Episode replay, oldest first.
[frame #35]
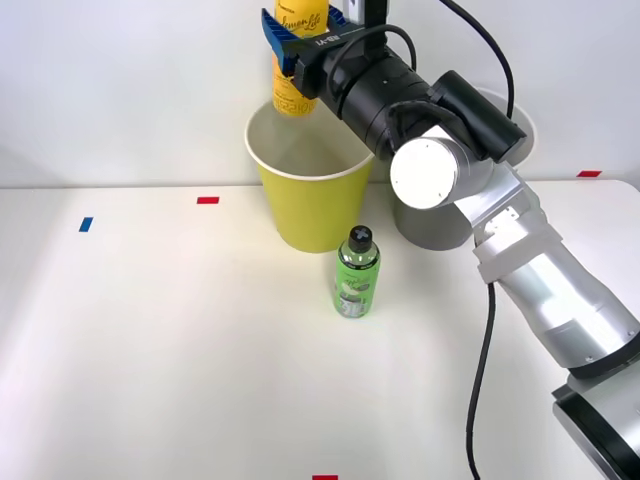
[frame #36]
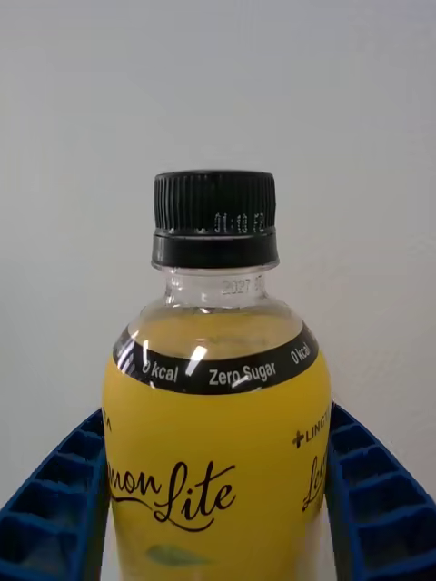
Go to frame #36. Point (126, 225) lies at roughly 261 millimeters from the camera.
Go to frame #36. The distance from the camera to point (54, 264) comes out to 292 millimeters.
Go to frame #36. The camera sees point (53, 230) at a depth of 282 millimeters.
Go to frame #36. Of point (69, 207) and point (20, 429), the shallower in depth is point (69, 207).
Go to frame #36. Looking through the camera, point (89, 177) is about 259 millimeters away.
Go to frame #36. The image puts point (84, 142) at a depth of 254 millimeters.
